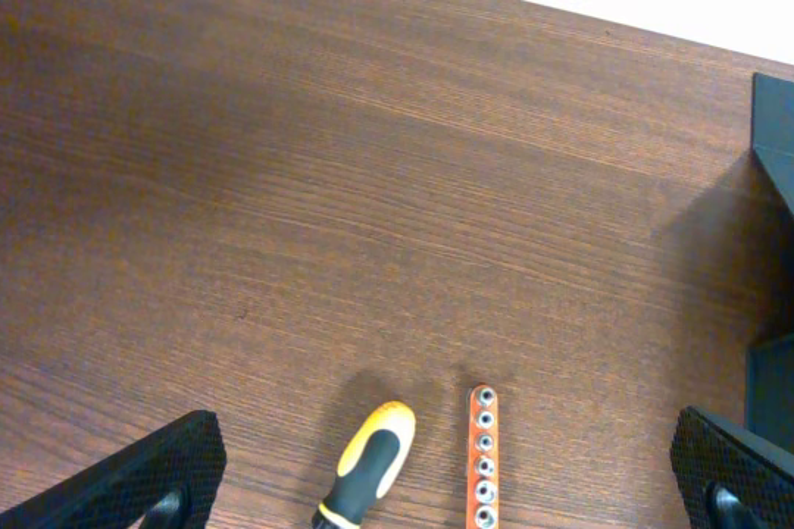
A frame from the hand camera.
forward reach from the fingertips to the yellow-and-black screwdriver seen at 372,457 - 4.2 inches
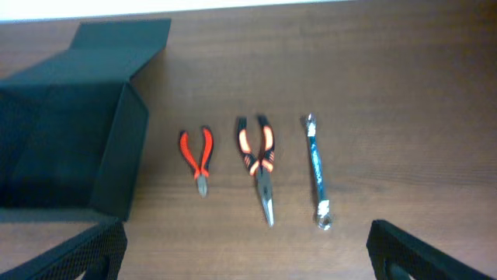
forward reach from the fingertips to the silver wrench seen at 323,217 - 7.4 inches
